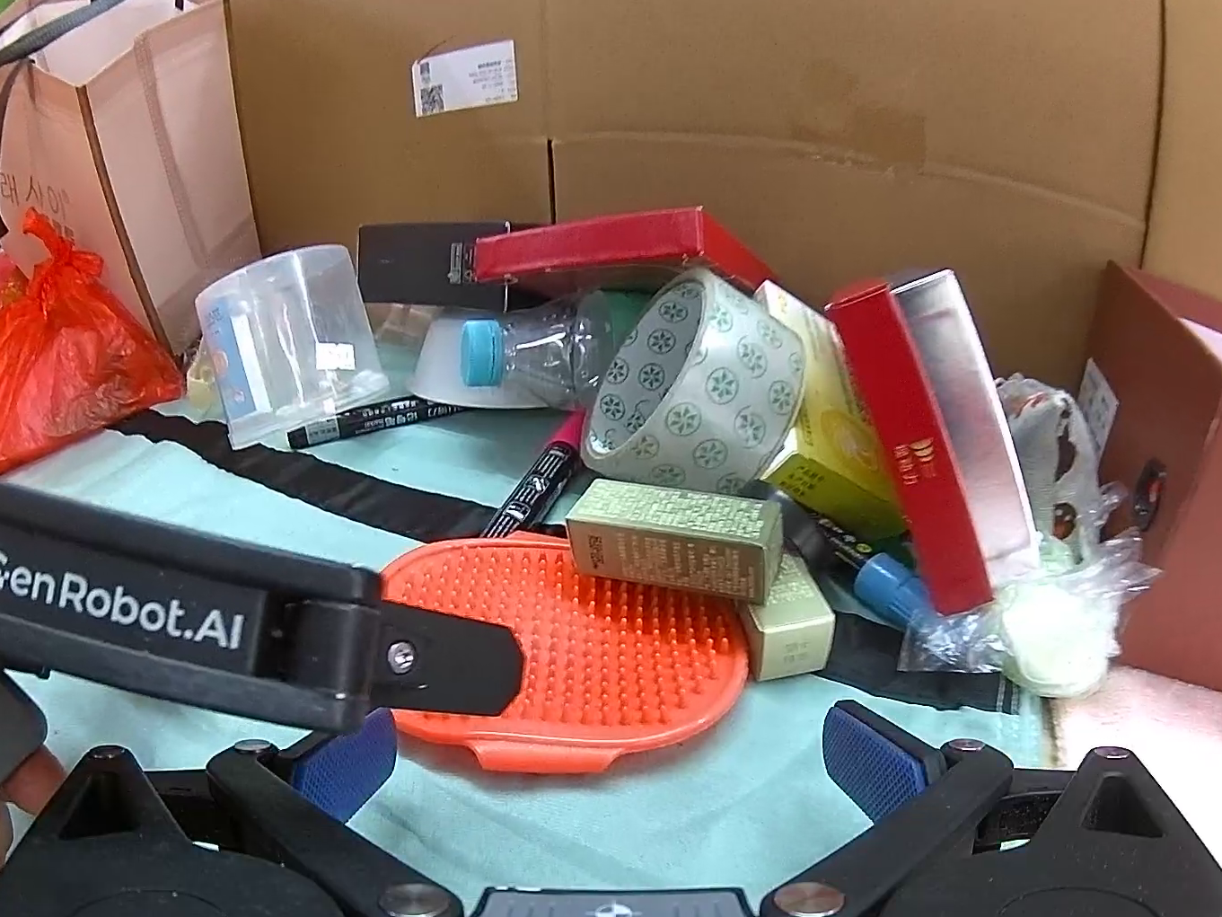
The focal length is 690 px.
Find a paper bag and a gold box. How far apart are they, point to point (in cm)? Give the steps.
Paper bag: at (101, 151), depth ≈ 24.3 cm
Gold box: at (675, 537), depth ≈ 18.4 cm
Gap in the image plane ≈ 36.8 cm
Depth gap = 24.3 − 18.4 = 5.9 cm
Straight-line distance = √(gap in the image plane² + depth gap²) = √(36.8² + 5.9²) = 37.3 cm
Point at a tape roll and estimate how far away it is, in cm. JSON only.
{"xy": [693, 393], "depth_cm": 21.2}
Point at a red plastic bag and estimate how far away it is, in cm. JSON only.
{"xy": [47, 366], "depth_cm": 32.0}
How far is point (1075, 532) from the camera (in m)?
0.201
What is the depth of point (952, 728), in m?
0.172
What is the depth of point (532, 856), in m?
0.148
